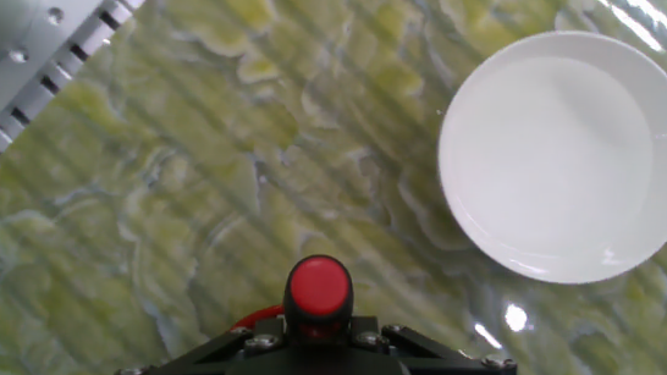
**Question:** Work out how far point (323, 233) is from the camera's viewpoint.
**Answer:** About 491 millimeters.

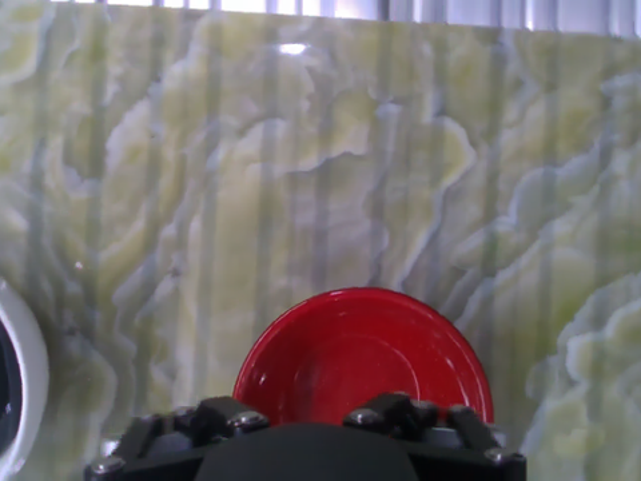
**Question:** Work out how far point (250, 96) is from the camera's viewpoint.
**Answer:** About 426 millimeters.

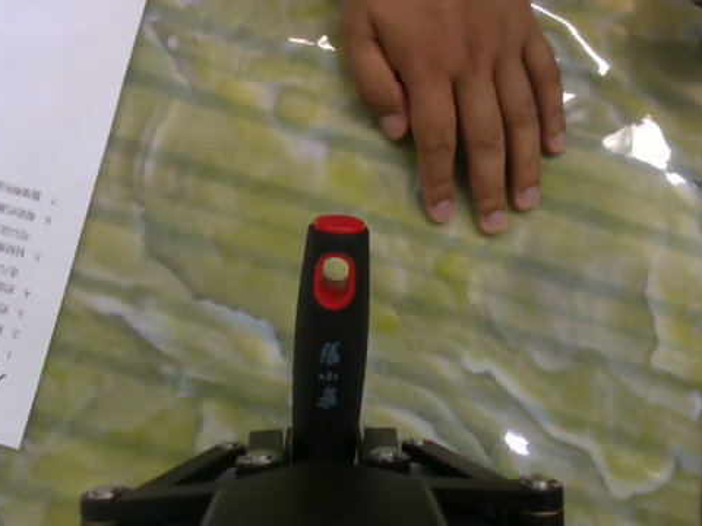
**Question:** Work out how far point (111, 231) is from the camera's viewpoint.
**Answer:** About 373 millimeters.

